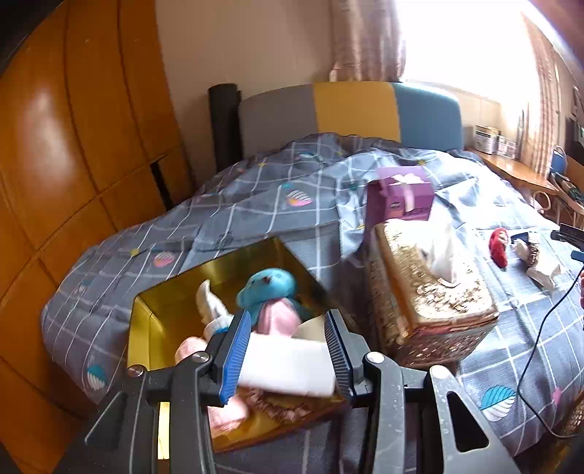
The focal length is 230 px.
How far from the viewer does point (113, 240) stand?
65.2cm

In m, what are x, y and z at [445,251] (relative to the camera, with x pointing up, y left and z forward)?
(0.003, -0.153, 0.177)

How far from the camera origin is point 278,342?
0.218m

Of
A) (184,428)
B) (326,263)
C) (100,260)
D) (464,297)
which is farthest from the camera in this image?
(100,260)

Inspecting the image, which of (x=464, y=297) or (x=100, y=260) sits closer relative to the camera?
(x=464, y=297)

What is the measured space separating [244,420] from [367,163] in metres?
0.747

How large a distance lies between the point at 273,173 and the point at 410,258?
1.954ft

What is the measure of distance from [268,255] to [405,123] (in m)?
0.938

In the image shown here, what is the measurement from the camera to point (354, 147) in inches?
34.44

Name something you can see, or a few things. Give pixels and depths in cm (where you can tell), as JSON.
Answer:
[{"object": "scrunchie", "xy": [277, 405], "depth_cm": 19.2}, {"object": "white sponge", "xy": [288, 368], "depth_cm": 19.8}, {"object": "wooden wardrobe", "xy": [73, 164]}, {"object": "pink rolled towel", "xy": [226, 416], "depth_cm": 17.1}, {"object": "gold tin", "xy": [219, 277], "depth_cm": 37.7}, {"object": "blue plush", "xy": [270, 288], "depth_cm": 27.9}]

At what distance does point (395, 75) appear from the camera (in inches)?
30.37

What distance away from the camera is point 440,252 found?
180mm

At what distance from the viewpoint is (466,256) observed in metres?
0.199

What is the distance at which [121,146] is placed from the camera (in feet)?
2.508

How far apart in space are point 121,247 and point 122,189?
431mm

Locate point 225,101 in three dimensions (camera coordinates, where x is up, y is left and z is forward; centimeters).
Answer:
(82.1, 32.8, 97.0)

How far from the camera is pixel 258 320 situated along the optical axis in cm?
27.6

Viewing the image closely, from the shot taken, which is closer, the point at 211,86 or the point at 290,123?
the point at 290,123
